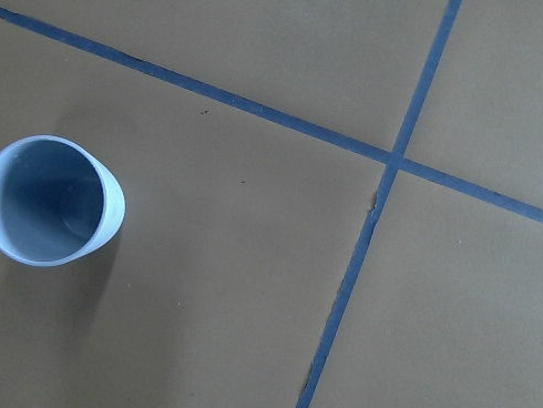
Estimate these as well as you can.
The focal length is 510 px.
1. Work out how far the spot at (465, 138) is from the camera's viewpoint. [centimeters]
The camera is 43.2cm from the spot at (465, 138).
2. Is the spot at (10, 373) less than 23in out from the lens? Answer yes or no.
Yes.
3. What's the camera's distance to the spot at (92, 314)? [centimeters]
The camera is 40.2cm from the spot at (92, 314).
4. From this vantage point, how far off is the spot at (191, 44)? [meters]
It's roughly 0.419m from the lens.
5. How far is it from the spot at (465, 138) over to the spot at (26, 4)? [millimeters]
Best guess: 375mm.
